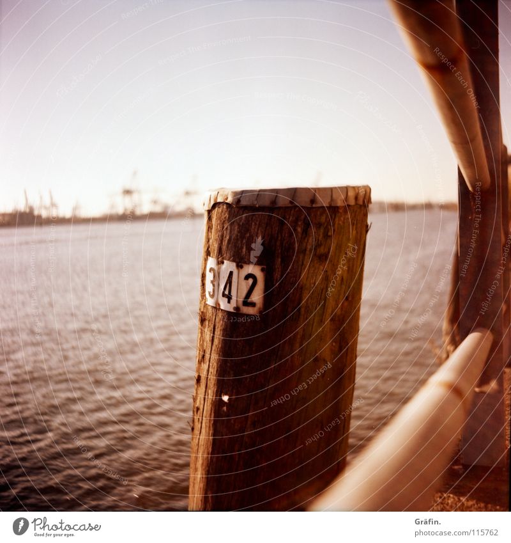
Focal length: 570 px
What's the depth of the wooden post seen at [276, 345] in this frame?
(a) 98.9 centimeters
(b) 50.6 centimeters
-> a
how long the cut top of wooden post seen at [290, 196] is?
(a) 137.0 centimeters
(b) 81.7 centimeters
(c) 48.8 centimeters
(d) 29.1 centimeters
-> d
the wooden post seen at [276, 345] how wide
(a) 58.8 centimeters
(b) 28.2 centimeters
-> b
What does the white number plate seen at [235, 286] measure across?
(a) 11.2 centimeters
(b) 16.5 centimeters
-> a
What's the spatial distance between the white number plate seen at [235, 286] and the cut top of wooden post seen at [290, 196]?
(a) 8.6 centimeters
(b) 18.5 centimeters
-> b
